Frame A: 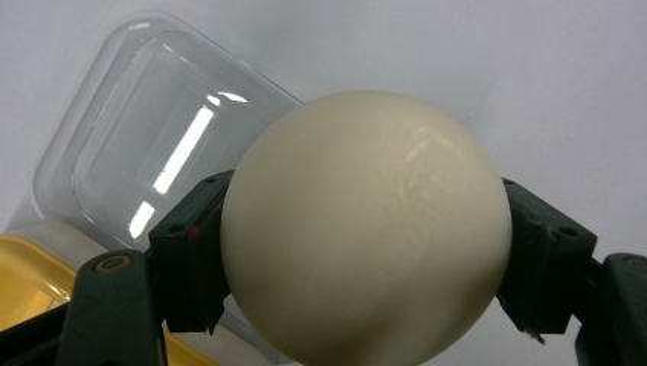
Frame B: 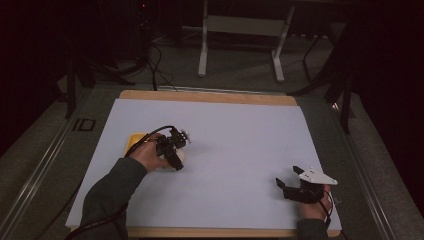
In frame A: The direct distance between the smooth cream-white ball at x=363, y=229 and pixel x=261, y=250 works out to 0.023 m.
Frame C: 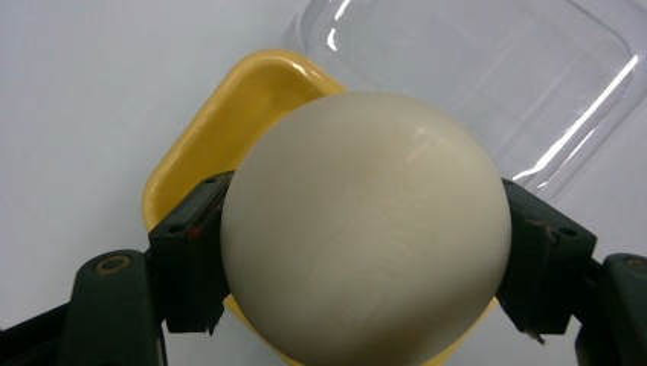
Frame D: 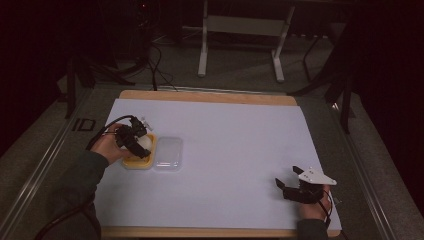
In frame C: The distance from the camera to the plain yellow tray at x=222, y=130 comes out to 0.140 m.
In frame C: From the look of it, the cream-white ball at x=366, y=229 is 0.066 m from the camera.
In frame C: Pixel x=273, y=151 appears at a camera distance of 0.074 m.
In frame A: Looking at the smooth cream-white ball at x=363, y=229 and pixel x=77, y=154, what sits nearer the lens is the smooth cream-white ball at x=363, y=229.
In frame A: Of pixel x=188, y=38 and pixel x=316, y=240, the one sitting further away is pixel x=188, y=38.
